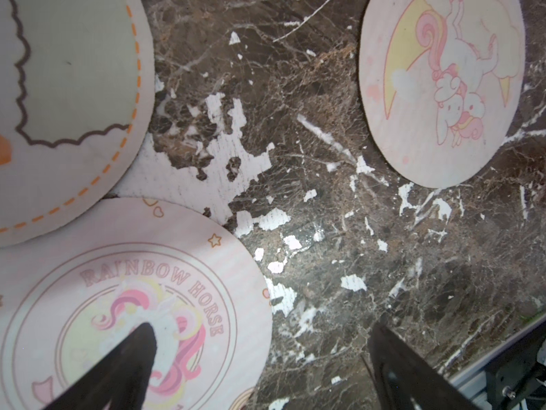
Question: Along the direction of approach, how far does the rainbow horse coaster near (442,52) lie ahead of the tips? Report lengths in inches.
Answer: 5.9 in

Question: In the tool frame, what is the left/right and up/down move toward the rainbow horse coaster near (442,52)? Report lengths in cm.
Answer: 14.1 cm to the right and 10.6 cm up

